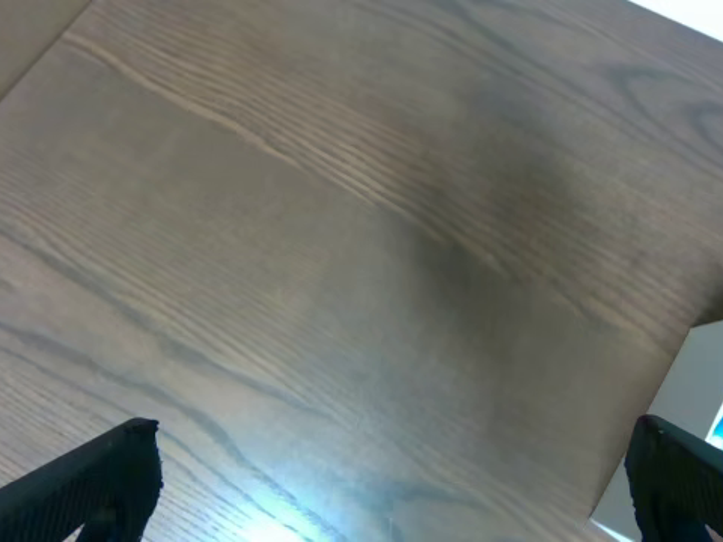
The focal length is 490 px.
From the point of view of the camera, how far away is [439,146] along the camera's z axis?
1.537ft

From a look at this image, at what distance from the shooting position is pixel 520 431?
1.315ft

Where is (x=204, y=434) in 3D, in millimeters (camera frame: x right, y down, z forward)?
(-128, 134, 404)

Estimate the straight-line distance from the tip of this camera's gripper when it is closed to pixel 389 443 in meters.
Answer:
0.32

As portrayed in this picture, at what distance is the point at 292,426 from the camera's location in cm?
40.4

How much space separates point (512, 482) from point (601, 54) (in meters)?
0.43

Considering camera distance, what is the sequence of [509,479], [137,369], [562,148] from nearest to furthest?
[509,479]
[137,369]
[562,148]

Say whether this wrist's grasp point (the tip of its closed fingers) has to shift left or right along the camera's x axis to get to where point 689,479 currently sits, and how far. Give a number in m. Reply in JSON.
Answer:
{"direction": "right", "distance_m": 0.046}

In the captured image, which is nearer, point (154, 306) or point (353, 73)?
point (154, 306)

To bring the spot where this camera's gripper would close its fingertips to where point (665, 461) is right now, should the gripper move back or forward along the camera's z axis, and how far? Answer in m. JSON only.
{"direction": "back", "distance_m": 0.018}

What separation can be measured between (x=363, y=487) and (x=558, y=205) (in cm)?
30.4

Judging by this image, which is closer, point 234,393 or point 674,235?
point 234,393

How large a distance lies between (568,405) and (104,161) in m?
0.47

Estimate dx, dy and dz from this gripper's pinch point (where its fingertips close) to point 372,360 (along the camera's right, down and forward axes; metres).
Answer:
(0.007, 0.043, 0.322)

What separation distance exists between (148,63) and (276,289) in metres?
0.27

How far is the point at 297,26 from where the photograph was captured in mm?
505

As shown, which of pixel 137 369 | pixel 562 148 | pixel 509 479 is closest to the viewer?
pixel 509 479

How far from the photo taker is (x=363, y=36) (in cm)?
50.1

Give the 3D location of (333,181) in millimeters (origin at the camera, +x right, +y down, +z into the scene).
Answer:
(-26, -84, 460)

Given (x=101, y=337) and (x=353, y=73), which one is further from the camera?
(x=353, y=73)

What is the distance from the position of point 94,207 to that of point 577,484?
0.49m

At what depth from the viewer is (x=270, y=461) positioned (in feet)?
1.30

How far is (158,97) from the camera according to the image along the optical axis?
485 mm

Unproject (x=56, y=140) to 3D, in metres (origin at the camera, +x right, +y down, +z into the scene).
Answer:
(-0.290, -0.124, 0.475)

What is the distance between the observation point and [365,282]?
17.13 inches

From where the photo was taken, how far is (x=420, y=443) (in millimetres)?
399
